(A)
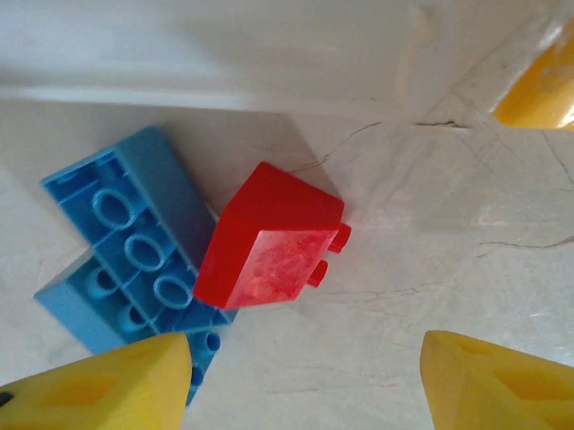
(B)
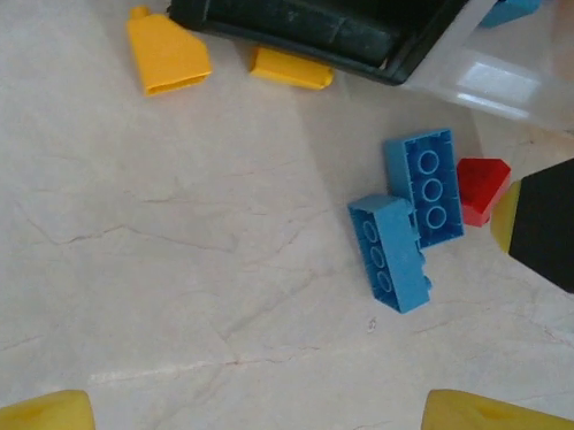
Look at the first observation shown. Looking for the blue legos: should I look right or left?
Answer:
left
